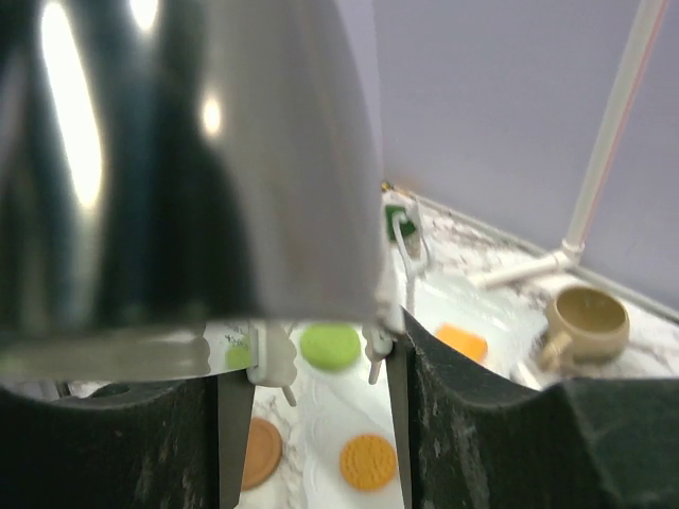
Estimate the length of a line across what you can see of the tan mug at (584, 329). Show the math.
Actual size ~ 10.1 cm
Opposite edges: (584, 286), (584, 362)
Apparent size = 362 - 286 = 76 px
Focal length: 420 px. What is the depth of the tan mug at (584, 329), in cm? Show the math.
Depth = focal length * actual size / apparent size = 420 * 10.1 / 76 = 55.8 cm
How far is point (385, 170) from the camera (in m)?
0.97
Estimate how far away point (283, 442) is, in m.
0.52
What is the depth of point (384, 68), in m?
0.81
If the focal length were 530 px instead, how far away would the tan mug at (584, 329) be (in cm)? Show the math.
Depth = focal length * actual size / apparent size = 530 * 10.1 / 76 = 70.4 cm
